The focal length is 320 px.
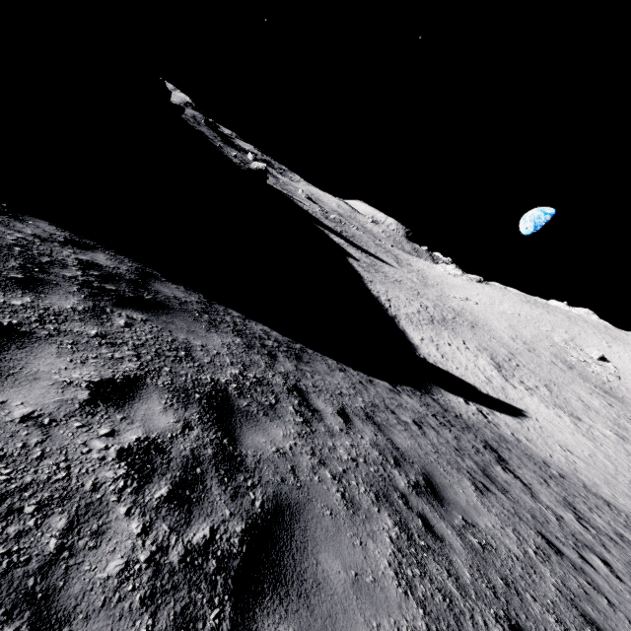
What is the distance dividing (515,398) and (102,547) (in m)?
30.5

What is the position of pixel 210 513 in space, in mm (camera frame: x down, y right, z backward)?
(1484, -788, -2369)

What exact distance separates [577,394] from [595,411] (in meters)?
3.32

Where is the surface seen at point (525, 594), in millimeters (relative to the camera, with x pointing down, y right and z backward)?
(3580, 2693, -4055)

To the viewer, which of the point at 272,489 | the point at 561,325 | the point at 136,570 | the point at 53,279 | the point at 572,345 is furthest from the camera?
the point at 561,325

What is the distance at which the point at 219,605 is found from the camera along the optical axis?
6.08 feet

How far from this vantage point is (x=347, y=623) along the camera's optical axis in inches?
87.0

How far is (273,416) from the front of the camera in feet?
14.3

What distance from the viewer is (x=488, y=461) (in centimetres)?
1010

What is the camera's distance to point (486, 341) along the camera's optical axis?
3912cm

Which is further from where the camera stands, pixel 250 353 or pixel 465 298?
pixel 465 298

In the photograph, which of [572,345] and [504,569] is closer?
[504,569]

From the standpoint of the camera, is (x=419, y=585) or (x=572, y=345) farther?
(x=572, y=345)

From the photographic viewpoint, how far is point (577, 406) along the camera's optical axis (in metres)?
29.2

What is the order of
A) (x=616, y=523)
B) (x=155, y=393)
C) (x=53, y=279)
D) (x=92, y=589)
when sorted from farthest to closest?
(x=616, y=523) → (x=53, y=279) → (x=155, y=393) → (x=92, y=589)

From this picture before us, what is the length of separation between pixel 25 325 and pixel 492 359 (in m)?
37.9

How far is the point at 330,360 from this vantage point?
10.5 m

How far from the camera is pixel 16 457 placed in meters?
1.94

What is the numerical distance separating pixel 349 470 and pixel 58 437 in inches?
129

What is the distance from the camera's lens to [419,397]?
14180 millimetres

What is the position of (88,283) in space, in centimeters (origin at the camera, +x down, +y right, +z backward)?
(-47, -333, -462)

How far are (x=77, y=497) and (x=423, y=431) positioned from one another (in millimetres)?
8659

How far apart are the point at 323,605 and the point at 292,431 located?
2.16 meters
